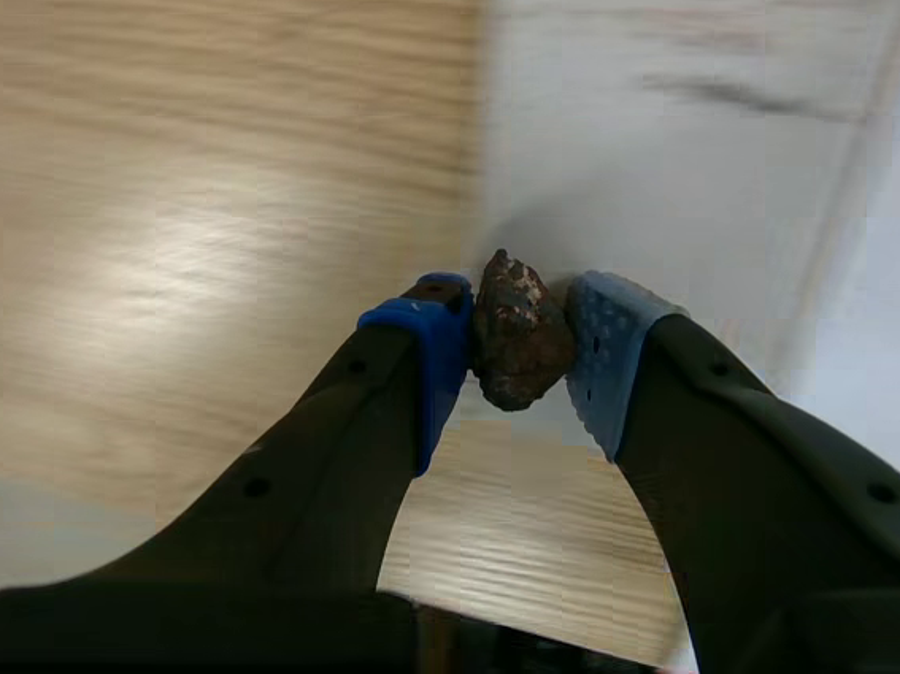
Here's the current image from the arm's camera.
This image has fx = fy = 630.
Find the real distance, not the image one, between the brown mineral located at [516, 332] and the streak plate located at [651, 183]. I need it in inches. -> About 1.6 in, straight-line.
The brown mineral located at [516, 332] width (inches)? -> Somewhere near 0.8 in.
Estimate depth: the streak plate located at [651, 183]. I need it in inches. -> Looks like 4.1 in.
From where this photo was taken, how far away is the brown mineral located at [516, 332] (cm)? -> 12.6 cm from the camera.
